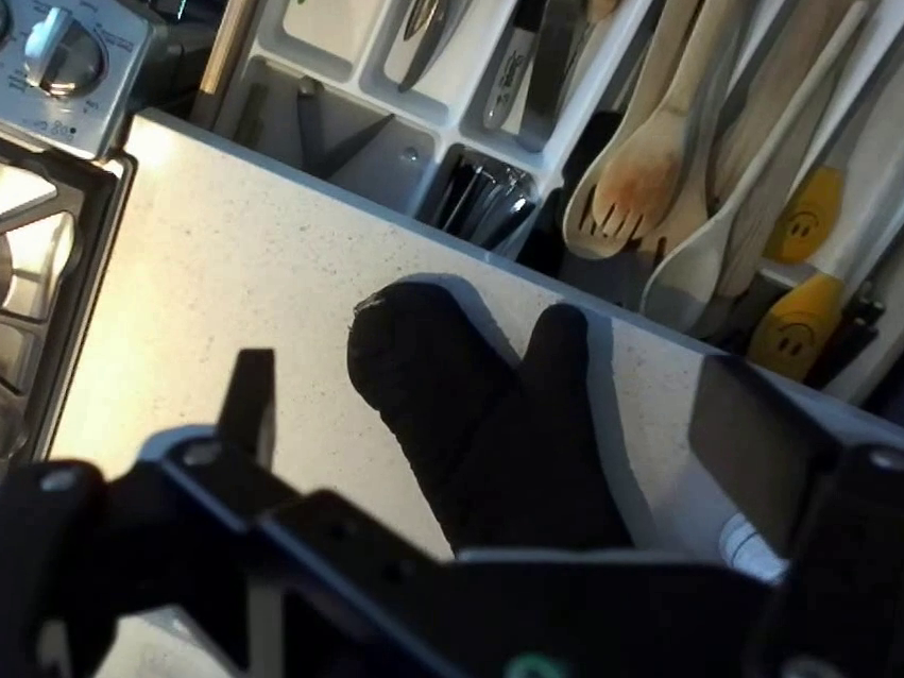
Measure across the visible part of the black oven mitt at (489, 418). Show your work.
Actual size ≈ 14.5 cm
Edges: (396, 437), (587, 399)
Size in the image = √((587 - 396)² + (437 - 399)²) = 195 px
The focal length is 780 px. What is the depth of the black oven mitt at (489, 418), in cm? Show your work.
Distance = focal length × actual size / size in the image = 780 × 14.5 / 195 = 58.0 cm
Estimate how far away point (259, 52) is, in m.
0.650
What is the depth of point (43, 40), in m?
0.523
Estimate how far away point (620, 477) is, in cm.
63.7
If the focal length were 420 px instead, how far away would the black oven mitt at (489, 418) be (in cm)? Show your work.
Distance = focal length × actual size / size in the image = 420 × 14.5 / 195 = 31.2 cm
